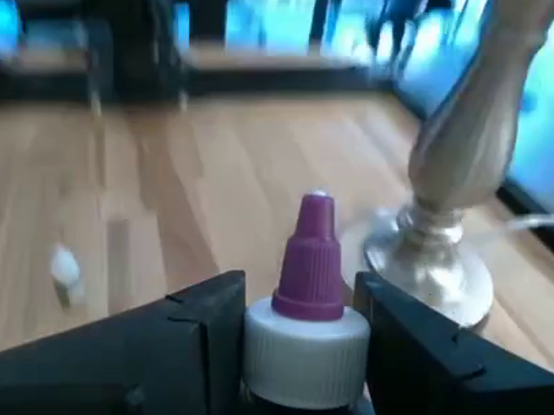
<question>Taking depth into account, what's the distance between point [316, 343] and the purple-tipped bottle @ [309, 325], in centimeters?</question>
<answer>Just about 0.5 centimeters.</answer>
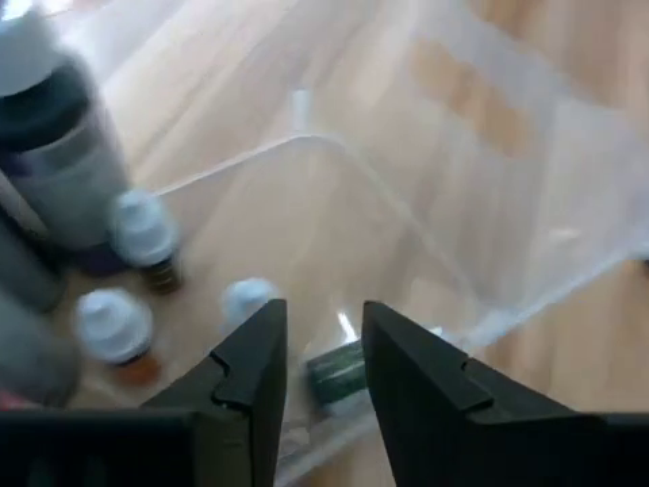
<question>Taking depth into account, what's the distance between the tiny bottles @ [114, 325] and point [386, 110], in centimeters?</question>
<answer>Just about 17.5 centimeters.</answer>
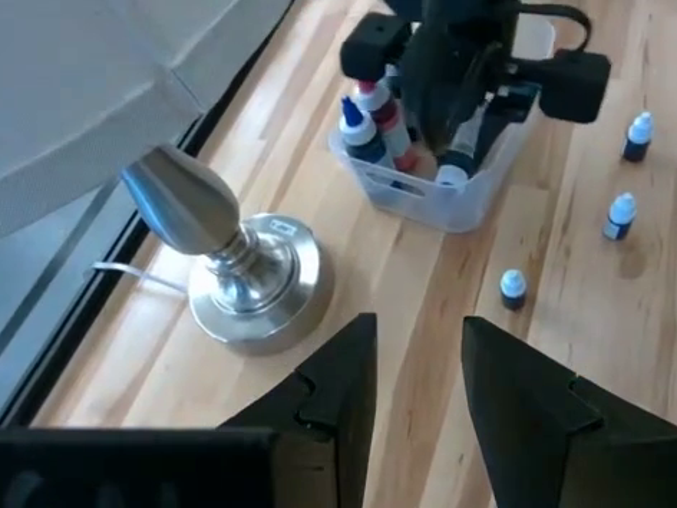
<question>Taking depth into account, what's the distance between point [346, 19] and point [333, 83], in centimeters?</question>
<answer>Just about 12.7 centimeters.</answer>
